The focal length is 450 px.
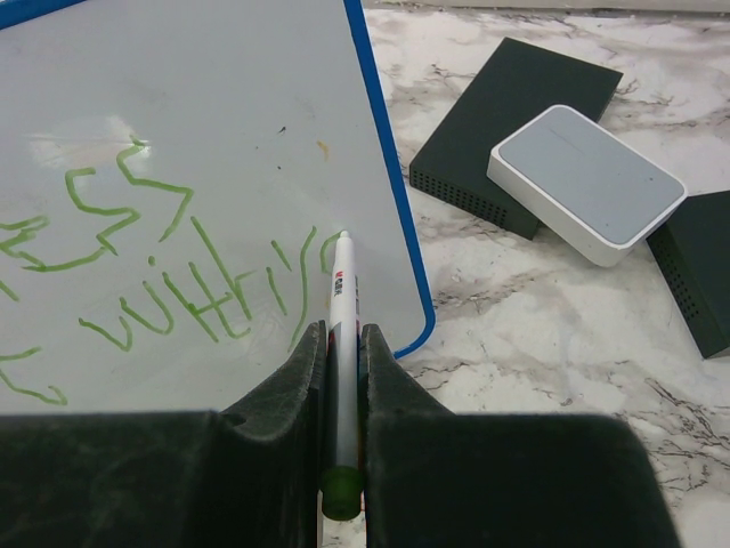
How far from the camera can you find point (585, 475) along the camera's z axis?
3.2cm

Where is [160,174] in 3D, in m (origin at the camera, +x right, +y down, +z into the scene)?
(-0.077, -0.038, 0.164)

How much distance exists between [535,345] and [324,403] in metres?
0.210

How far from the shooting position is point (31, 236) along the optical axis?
0.158 metres

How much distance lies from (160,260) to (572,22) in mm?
427

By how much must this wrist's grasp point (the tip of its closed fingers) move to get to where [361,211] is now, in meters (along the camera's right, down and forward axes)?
(0.002, -0.050, 0.058)

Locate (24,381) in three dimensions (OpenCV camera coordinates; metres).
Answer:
(-0.148, 0.045, 0.189)

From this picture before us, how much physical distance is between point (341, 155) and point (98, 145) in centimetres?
8.9

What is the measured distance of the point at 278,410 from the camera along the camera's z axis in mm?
81

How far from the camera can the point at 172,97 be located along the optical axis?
0.502 ft

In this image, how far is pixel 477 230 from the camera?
32.0cm

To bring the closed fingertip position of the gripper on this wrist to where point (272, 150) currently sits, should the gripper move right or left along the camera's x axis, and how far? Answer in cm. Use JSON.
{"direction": "left", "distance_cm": 3.2}

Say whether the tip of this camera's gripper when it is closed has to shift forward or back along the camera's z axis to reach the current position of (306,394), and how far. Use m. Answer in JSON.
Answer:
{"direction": "back", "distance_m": 0.059}

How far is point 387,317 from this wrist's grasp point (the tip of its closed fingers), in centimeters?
10.4

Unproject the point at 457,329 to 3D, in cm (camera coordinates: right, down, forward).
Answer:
(5.7, 3.3, 28.8)

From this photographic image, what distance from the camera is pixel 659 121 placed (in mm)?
349

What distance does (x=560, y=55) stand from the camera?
35.7 cm

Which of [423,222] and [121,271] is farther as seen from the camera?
[423,222]

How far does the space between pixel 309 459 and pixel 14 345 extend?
0.165 m

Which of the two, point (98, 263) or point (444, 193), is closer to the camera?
point (98, 263)

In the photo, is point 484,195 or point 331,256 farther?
point 484,195

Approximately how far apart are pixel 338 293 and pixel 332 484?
79 millimetres

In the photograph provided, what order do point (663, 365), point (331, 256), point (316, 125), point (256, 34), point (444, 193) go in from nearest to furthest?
1. point (256, 34)
2. point (316, 125)
3. point (331, 256)
4. point (663, 365)
5. point (444, 193)

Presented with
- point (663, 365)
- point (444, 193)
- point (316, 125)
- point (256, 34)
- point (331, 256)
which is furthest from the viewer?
point (444, 193)

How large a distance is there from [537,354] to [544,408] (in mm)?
33

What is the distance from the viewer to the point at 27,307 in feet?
0.563

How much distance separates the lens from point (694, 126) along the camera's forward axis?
0.344 meters
